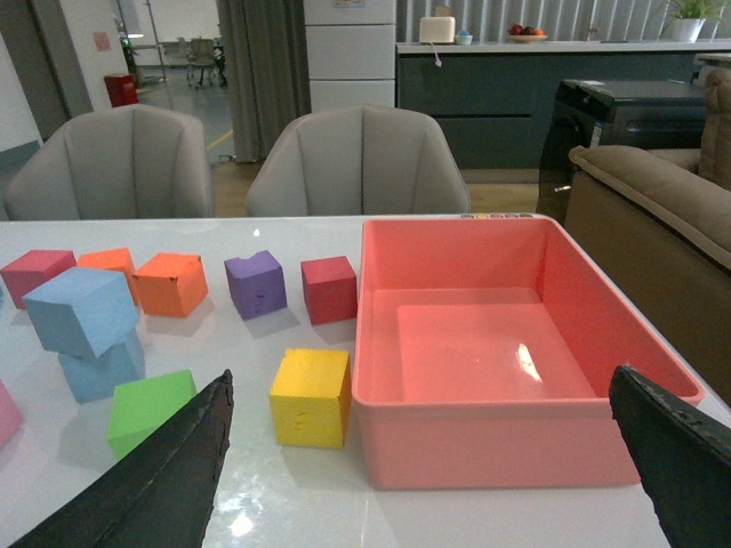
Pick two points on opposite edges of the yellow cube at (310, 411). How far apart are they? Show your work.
Real size ≈ 8.7 cm
Edges: (310, 348), (310, 446)
Apparent size = 446 - 348 = 98 px
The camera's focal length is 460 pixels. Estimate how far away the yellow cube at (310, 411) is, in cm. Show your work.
Depth = focal length × real size / apparent size = 460 × 8.7 / 98 = 40.8 cm
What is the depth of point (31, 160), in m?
1.028
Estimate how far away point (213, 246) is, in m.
0.774
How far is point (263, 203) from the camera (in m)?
0.994
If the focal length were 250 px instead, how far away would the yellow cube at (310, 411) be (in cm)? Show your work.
Depth = focal length × real size / apparent size = 250 × 8.7 / 98 = 22.2 cm
